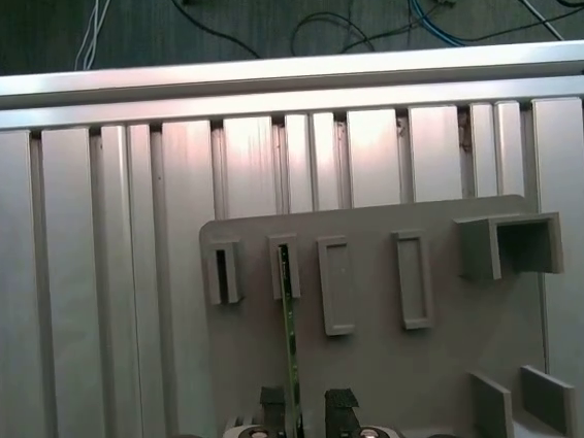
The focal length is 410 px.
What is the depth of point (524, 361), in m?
0.250
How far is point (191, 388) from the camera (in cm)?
26.1
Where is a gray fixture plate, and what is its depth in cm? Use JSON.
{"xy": [408, 375], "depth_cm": 25.2}
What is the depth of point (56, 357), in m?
0.262
